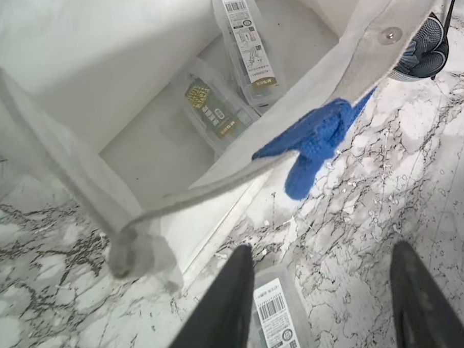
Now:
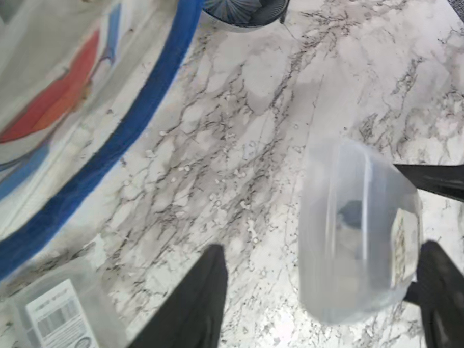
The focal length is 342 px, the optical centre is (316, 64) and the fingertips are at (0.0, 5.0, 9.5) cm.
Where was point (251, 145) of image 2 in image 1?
[403, 178]
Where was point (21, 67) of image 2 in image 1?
[355, 68]
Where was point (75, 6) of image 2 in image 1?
[383, 41]
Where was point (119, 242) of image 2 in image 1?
[305, 228]
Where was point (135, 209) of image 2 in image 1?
[317, 206]
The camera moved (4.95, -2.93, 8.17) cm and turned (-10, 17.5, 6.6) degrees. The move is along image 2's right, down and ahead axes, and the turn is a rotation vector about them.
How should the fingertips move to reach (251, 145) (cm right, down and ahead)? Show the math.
In image 1: (403, 178)
Lens distortion: small
Corrected for the turn = (403, 178) rotated by (10, -17.5, -6.6) degrees = (304, 108)
Parallax in x = 304 - 251 = 53 px
Pixels from centre = 304 - 316 = -12 px
Depth = (focal length * move right - pixels from centre * move ahead) / parallax = (342 * 4.95 - (-12) * 8.17) / 53 = (1692.9 - (-98.04)) / 53 = 1790.94 / 53 = 33.8 cm
Right of the camera: about -6.4 cm
Down from the camera: about 7.5 cm
Offset = (right, down, depth) - fingertips = (-6.4, 7.5, 33.8) - (0.0, 5.0, 9.5) = (-6.4, 2.5, 24.3) cm
If I closed now, would that point be between the fingertips? no
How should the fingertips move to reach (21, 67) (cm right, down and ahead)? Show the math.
In image 1: (355, 68)
Lens distortion: small
Corrected for the turn = (355, 68) rotated by (10, -17.5, -6.6) degrees = (246, 9)
Parallax in x = 246 - 21 = 225 px
Pixels from centre = 246 - 316 = -70 px
Depth = (focal length * move right - pixels from centre * move ahead) / parallax = (342 * 4.95 - (-70) * 8.17) / 225 = (1692.9 - (-571.9)) / 225 = 2264.8 / 225 = 10.1 cm
Right of the camera = (x - centre x) * depth / focal length = (21 - 316) * 10.1 / 342 = -8.7 cm
Down from the camera = (y - centre y) * depth / focal length = (67 - 64) * 10.1 / 342 = 0.1 cm
Offset = (right, down, depth) - fingertips = (-8.7, 0.1, 10.1) - (0.0, 5.0, 9.5) = (-8.7, -4.9, 0.6) cm
If I closed now, would that point be between the fingertips? no
